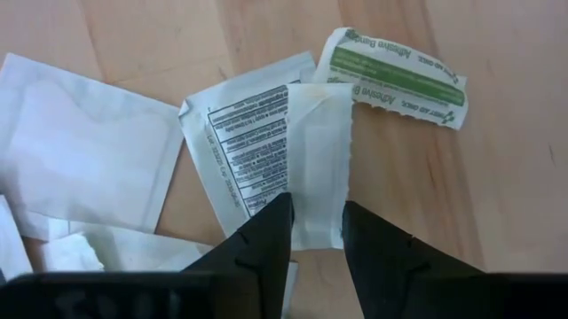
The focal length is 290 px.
Is the arm lined up on the green-striped strip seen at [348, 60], give or take 20 mm?

No

Gripper pointing at the creased packet seen at [405, 82] with under 30 mm of offset from its axis?

No

gap between jaw tips and the plain white packet seen at [318, 134], in mm? Just the number.

33

